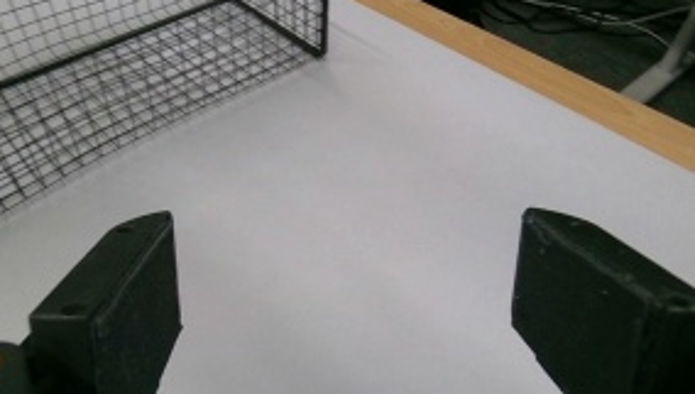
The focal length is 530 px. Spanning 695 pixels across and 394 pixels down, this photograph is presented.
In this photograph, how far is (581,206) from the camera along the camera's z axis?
33.2 centimetres

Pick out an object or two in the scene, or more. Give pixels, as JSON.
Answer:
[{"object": "basket", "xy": [30, 72]}]

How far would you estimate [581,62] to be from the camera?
64.76 inches

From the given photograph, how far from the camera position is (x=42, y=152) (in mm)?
334

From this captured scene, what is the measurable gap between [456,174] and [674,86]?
4.961 ft

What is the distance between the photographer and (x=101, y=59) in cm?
40.5

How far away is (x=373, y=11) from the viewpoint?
1.551ft

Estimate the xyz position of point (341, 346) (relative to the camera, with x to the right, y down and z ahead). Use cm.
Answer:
(-0.3, 7.3, 26.0)

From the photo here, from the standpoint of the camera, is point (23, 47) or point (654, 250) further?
point (23, 47)

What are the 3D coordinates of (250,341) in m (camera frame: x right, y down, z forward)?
(-0.048, 0.071, 0.257)

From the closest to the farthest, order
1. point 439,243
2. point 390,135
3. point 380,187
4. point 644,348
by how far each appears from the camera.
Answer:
point 644,348 < point 439,243 < point 380,187 < point 390,135

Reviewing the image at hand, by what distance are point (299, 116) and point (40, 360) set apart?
320 mm

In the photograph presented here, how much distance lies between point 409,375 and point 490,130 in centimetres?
19.1

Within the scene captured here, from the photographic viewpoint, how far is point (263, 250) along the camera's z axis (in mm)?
294

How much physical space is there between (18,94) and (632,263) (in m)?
0.416

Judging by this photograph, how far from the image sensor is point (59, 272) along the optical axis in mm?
274

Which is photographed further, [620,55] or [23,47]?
[620,55]

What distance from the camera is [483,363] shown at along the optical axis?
10.25 inches
